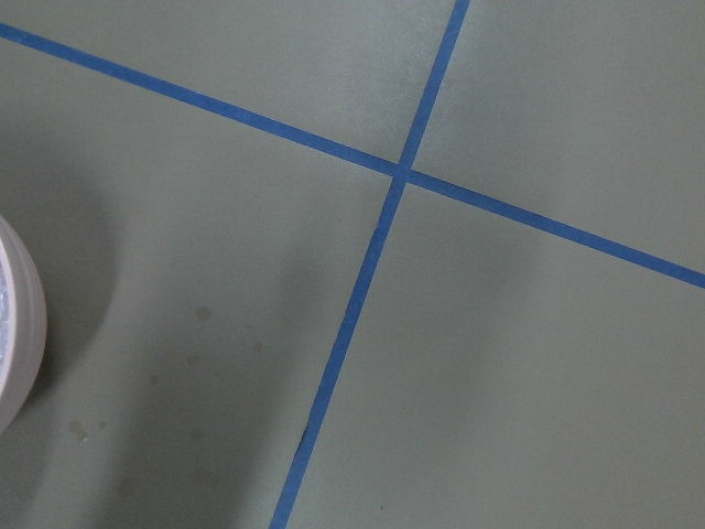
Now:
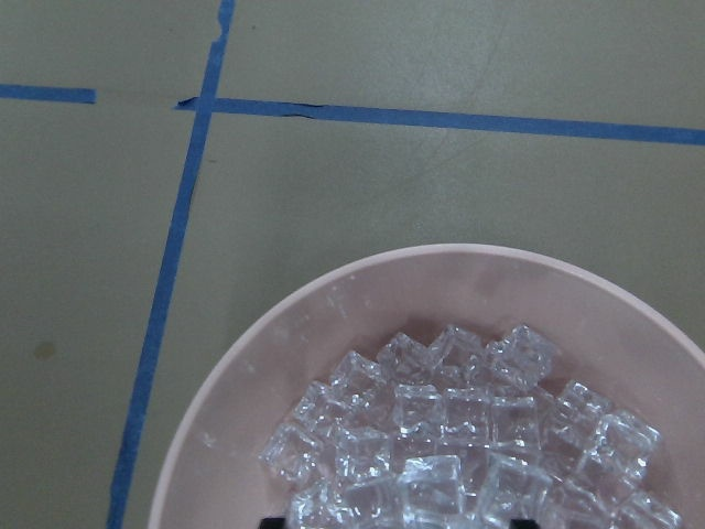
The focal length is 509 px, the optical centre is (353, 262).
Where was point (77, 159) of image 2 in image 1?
out of view
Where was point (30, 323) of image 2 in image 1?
out of view
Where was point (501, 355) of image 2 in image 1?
out of view
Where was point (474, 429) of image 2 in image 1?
out of view
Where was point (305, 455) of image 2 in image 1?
out of view
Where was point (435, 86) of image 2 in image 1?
[64, 22]
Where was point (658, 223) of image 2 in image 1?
[191, 177]
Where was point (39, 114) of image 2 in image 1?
out of view
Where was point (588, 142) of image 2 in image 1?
[165, 101]
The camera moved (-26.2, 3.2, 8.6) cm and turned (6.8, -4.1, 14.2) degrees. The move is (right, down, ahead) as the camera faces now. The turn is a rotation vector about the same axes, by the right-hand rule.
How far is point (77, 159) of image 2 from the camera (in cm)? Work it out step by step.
In image 1: out of view, so can't triangulate
Depth by eye ≈ 31.1 cm
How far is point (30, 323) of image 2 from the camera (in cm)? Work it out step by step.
In image 1: out of view, so can't triangulate
Depth by eye ≈ 28.6 cm
